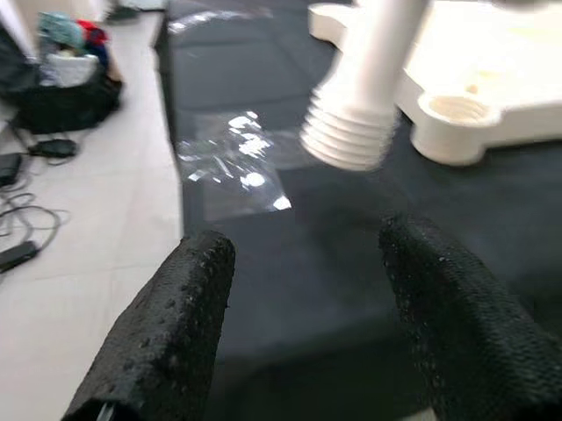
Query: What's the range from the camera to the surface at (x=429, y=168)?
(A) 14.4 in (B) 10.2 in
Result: B
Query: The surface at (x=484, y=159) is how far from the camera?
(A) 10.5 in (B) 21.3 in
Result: A
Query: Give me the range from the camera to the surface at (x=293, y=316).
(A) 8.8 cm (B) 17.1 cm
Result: B
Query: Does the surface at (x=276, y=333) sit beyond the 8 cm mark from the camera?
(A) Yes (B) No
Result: A
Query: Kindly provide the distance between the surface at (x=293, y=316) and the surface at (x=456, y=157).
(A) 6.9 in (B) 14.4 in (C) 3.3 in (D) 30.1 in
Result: A
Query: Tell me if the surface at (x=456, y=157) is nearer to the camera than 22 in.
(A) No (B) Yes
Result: B
